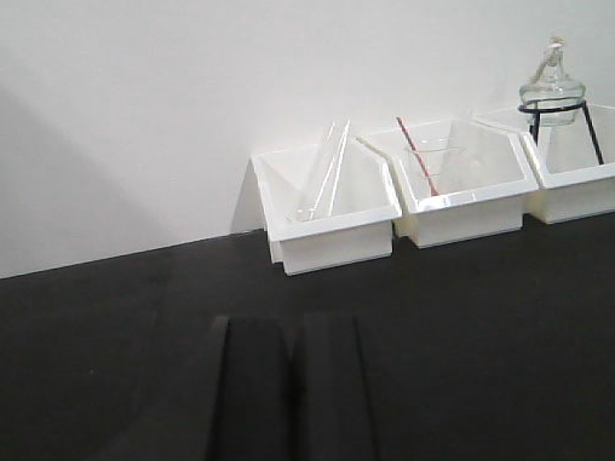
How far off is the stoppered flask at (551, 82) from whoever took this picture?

74.8 centimetres

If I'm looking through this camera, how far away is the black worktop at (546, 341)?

49.4 centimetres

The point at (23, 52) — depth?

77.4 centimetres

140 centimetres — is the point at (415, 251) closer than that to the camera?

yes

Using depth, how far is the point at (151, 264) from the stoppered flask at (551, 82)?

56.6 centimetres

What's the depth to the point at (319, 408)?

8.8 centimetres

